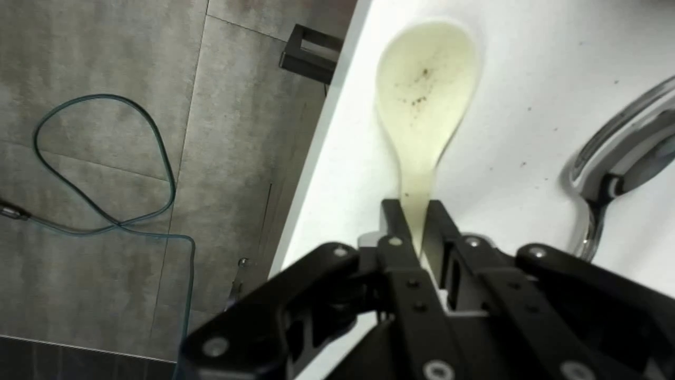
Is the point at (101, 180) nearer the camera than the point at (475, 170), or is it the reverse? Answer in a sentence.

The point at (475, 170) is closest.

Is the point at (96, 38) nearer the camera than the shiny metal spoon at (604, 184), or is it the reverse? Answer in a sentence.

The shiny metal spoon at (604, 184) is closest.

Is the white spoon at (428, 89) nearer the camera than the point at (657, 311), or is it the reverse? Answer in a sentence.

The point at (657, 311) is closest.

